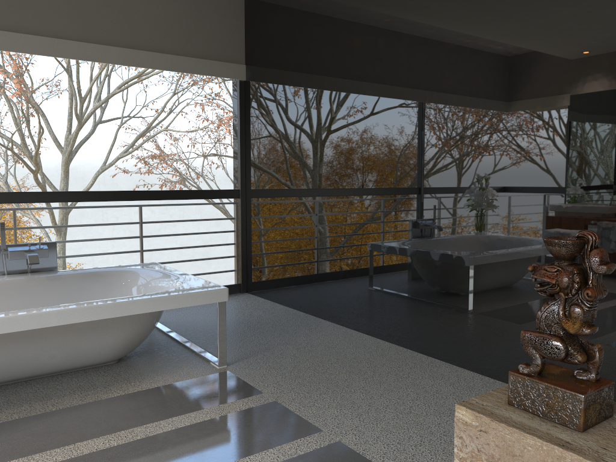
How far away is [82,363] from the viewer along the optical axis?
3225mm

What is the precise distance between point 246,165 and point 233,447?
3.51 m

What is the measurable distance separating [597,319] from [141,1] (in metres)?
4.36

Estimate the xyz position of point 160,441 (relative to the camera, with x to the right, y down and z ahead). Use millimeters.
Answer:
(-663, 972, 2406)

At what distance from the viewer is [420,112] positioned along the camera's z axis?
139 inches

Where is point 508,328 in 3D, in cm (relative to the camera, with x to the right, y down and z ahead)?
(115, 59, 306)

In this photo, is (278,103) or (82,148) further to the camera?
(82,148)

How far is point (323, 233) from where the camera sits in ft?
14.6

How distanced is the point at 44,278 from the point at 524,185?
10.6ft

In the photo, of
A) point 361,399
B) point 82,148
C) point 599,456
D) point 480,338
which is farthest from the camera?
point 82,148

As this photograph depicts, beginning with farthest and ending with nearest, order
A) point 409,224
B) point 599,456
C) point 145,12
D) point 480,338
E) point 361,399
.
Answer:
point 145,12 → point 409,224 → point 480,338 → point 361,399 → point 599,456

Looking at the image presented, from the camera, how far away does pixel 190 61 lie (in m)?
5.04

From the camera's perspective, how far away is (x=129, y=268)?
4078 millimetres

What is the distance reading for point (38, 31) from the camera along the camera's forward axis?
429 centimetres

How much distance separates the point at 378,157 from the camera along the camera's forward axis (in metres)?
3.87

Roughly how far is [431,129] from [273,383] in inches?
73.6

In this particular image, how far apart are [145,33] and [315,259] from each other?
8.31 feet

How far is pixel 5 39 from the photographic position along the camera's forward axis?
415cm

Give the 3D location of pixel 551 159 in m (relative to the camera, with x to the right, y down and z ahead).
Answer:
(1.28, -0.35, 2.79)

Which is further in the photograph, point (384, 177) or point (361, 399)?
point (384, 177)

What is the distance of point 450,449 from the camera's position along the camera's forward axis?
233 centimetres

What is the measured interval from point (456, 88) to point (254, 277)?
2949mm

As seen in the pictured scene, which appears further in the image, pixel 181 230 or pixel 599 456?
pixel 181 230
